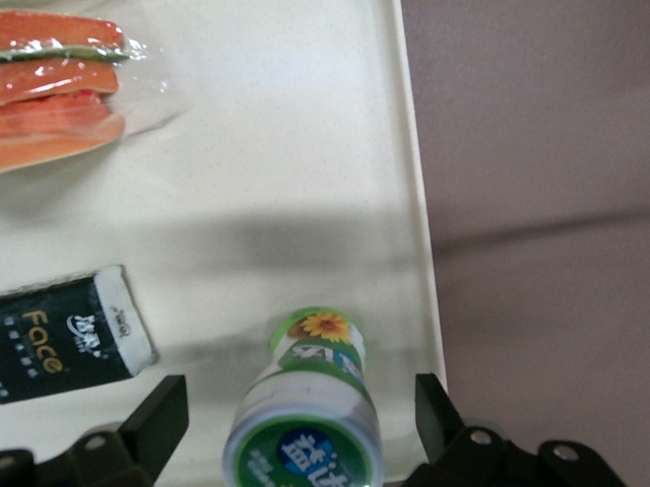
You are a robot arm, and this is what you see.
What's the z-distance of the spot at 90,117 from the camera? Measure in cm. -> roughly 16.7 cm
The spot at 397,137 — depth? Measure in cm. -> roughly 18.2 cm
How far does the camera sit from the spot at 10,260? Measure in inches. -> roughly 8.0 in
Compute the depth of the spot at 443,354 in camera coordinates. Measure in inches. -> roughly 8.2 in
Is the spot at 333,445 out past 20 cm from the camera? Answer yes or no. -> no
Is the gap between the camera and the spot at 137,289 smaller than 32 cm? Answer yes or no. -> yes
